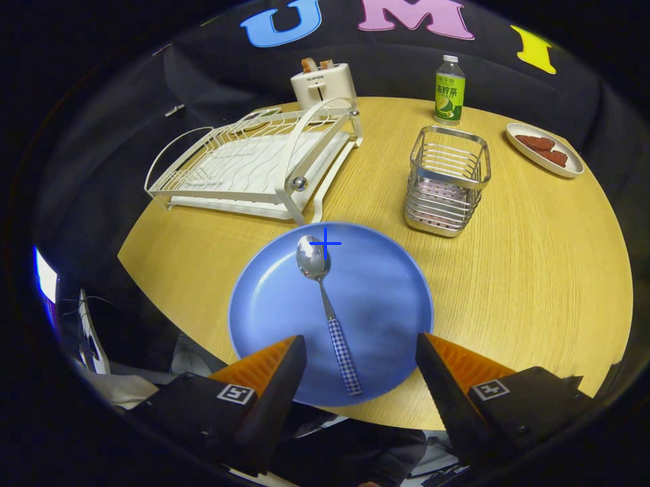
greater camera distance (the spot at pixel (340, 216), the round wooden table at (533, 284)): The spot at pixel (340, 216).
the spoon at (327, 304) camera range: 0.20 metres.
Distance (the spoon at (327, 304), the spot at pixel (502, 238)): 0.21 metres.
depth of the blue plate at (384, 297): 0.19 metres.
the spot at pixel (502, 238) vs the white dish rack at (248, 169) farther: The white dish rack at (248, 169).
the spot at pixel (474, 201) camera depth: 0.16 metres.
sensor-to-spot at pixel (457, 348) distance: 0.10 metres.
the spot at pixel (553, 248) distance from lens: 0.16 metres.
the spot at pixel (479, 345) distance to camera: 0.14 metres.
